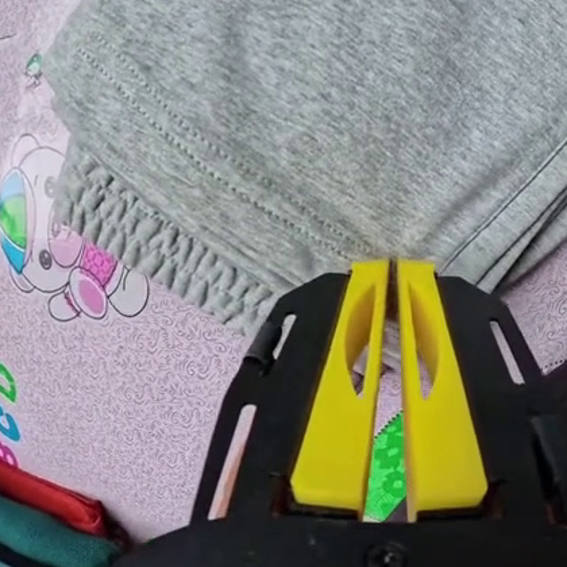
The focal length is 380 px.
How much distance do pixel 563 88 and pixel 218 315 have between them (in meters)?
0.24

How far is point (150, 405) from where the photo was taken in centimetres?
32.1

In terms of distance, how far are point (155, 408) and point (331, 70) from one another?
0.29 meters

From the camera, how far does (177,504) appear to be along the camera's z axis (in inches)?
14.26

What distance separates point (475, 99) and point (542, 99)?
39 millimetres

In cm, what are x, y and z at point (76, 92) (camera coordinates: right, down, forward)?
(-12.3, -10.4, 18.8)

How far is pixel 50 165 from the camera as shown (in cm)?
26.7

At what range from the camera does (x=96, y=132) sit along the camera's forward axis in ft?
0.64

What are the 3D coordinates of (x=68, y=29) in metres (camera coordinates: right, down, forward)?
(-0.136, -0.144, 0.180)

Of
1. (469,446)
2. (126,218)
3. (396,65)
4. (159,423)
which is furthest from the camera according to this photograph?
(159,423)

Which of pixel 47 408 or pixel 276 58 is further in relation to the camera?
pixel 47 408

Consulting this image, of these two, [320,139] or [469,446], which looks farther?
[320,139]

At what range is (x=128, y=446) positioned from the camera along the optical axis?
345mm

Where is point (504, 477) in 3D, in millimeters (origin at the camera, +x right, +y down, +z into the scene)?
(39, 37, 57)

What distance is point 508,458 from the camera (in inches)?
2.36

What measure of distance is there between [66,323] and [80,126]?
0.18 m

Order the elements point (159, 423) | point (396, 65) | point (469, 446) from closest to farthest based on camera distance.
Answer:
point (469, 446) < point (396, 65) < point (159, 423)

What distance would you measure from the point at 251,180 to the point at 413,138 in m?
0.09

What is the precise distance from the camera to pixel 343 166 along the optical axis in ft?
0.63

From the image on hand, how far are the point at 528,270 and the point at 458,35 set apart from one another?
16.3 cm

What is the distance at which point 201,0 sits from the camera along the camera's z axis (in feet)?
0.56

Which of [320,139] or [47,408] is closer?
[320,139]

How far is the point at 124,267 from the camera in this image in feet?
0.92
